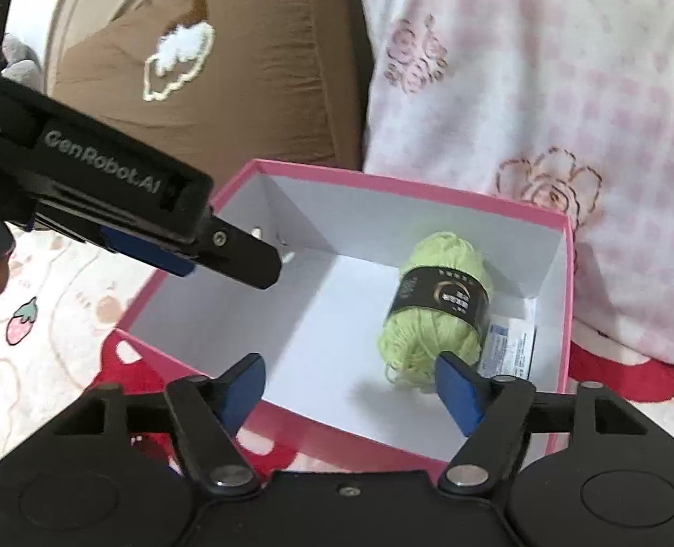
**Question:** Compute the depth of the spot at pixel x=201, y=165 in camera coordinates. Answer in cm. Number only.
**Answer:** 46.0

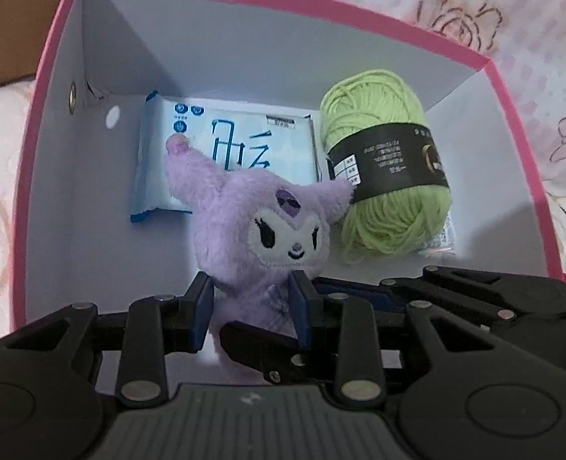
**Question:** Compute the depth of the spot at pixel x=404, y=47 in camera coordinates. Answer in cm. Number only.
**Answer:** 23.7

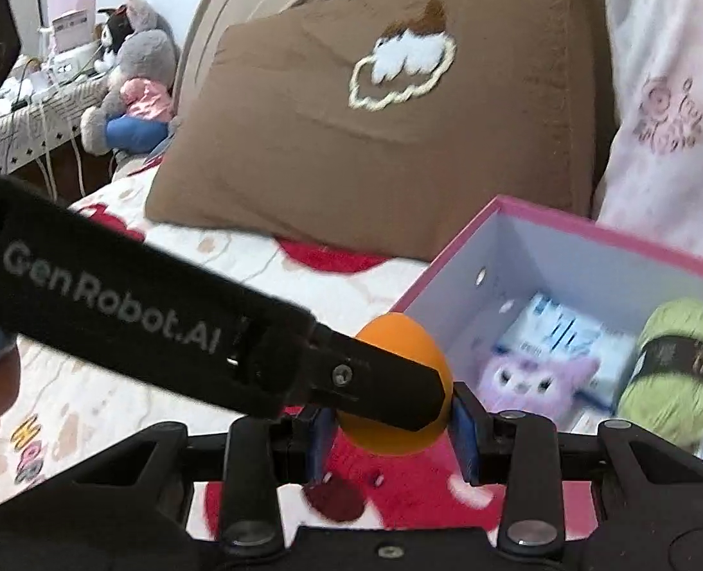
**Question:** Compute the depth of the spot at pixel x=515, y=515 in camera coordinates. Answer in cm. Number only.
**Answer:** 6.6

